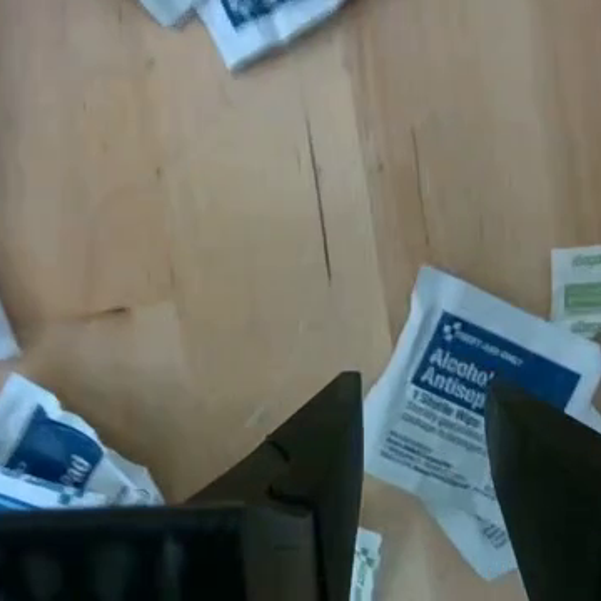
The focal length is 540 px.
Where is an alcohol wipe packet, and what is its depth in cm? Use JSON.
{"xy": [471, 339], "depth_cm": 13.2}
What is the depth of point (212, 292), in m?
0.122
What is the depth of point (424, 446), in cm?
13.3
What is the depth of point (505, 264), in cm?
13.2
